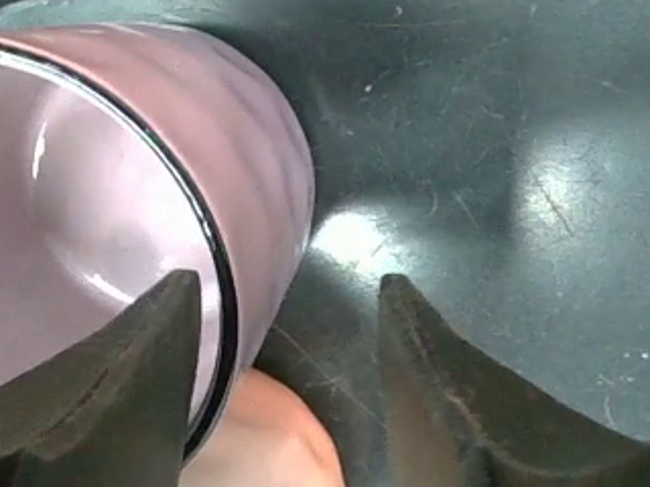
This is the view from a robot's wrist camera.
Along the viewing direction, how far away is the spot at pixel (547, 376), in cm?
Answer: 21.3 cm
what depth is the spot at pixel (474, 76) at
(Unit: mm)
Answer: 190 mm
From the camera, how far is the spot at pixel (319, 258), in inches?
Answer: 8.4 in
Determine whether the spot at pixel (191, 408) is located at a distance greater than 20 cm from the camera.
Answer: Nope
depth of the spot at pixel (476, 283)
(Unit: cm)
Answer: 20.8 cm
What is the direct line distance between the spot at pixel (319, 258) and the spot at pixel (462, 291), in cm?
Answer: 3.9 cm
